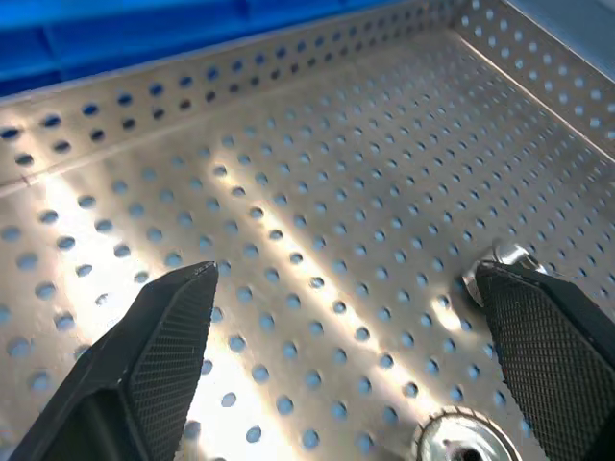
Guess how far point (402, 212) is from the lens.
23.1 centimetres, roughly.

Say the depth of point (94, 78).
Looks like 16.2 centimetres.

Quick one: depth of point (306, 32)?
That's 23.4 centimetres.

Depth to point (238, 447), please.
14.3 centimetres, roughly.

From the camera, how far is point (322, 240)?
Around 20.5 centimetres.

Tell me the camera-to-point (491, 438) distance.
Point (491, 438) sits about 14.1 centimetres away.

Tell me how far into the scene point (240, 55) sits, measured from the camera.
It's about 21.0 centimetres away.

